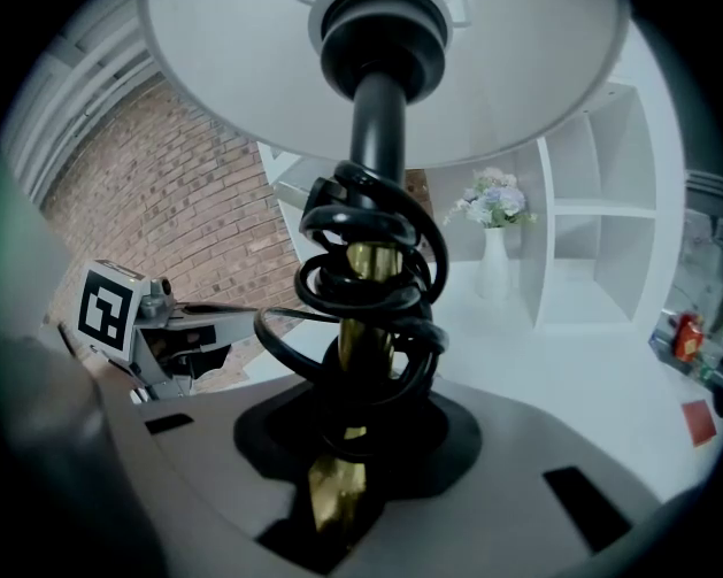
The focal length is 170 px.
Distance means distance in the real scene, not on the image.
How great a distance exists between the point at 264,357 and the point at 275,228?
59.2cm

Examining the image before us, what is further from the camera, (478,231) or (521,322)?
(478,231)

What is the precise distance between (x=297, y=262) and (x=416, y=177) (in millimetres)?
838

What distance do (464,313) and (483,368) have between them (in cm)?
17.9

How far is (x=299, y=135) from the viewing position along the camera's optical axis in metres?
0.100

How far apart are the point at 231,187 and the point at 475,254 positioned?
1294 millimetres

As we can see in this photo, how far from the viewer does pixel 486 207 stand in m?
0.320

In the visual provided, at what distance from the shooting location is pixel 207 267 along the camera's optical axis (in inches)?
27.79

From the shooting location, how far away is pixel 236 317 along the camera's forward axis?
0.518 ft

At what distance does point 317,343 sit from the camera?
0.492m

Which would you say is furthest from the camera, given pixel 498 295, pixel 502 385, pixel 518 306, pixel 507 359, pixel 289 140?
pixel 498 295

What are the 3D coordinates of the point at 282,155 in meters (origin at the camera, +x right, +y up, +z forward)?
(-0.238, 0.397, 0.415)

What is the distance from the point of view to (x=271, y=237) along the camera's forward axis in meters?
0.772

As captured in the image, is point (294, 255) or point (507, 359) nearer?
point (507, 359)

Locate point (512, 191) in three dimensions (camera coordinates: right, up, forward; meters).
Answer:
(0.326, 0.211, 0.273)

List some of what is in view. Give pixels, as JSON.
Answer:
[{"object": "brass stem", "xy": [366, 270]}]

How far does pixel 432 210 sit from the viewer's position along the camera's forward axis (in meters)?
0.986

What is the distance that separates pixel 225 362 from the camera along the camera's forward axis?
0.866 metres
